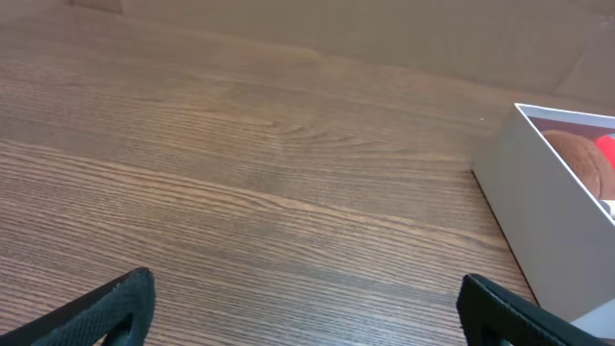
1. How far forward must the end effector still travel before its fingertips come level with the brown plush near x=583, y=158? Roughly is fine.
Still 0.19 m.
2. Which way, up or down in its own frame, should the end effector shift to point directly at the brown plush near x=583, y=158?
You'd move down.
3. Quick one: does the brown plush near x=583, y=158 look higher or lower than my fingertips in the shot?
In the shot, the brown plush near x=583, y=158 appears higher than the fingertips.
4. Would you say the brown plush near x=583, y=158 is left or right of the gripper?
Right for the brown plush near x=583, y=158.
